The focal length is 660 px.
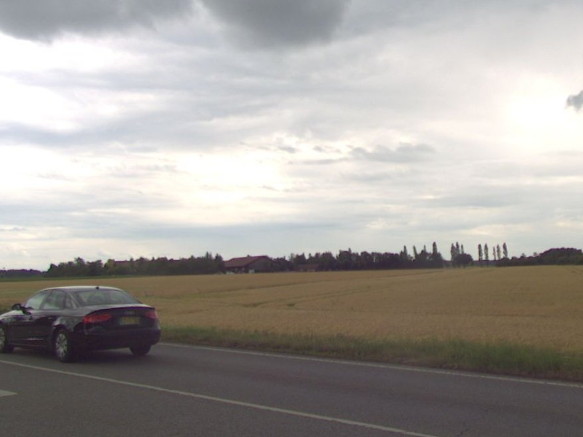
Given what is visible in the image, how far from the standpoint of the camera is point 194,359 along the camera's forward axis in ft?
43.0

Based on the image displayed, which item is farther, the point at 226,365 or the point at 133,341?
the point at 226,365

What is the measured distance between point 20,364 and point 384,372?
712 centimetres

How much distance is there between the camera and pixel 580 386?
29.3 feet

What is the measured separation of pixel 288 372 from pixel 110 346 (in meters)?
3.03

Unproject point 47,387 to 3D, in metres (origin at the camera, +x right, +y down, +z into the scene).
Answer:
(-3.54, 2.40, 9.83)

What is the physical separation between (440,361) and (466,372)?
2.18 feet

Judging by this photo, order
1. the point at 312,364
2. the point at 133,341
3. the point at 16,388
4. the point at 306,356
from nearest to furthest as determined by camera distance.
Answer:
the point at 16,388 → the point at 133,341 → the point at 312,364 → the point at 306,356

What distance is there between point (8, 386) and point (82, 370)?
2067 mm

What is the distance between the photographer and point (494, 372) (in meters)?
10.1

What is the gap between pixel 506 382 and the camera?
9470 mm

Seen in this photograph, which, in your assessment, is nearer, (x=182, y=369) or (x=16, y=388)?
(x=16, y=388)

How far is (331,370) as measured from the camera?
11.1m

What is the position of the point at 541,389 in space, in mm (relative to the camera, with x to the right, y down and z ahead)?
(3419, 2264, 8704)

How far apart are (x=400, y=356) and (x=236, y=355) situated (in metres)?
3.60

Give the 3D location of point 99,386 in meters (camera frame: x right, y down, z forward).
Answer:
(-2.81, 2.41, 9.86)

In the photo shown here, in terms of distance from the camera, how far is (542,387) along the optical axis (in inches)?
349

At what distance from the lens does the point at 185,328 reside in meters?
11.7

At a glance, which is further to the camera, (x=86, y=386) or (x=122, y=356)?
(x=122, y=356)

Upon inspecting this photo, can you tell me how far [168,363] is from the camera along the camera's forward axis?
1263 cm

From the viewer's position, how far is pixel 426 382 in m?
9.53

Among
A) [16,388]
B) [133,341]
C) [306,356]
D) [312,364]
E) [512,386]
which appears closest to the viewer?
[512,386]

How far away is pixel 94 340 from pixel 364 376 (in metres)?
4.80
